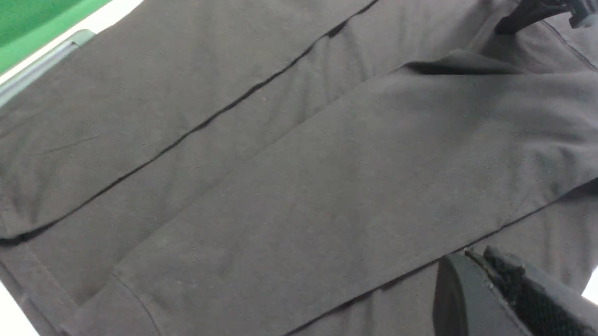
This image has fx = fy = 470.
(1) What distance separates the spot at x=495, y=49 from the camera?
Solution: Approx. 46.3 centimeters.
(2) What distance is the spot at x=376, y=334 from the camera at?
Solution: Approx. 34.6 centimeters.
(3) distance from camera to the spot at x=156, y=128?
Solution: Approx. 42.9 centimeters.
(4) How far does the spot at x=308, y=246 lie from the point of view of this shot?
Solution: Approx. 37.6 centimeters.
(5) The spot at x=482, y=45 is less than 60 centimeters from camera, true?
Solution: Yes.
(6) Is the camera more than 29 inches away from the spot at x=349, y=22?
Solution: No.
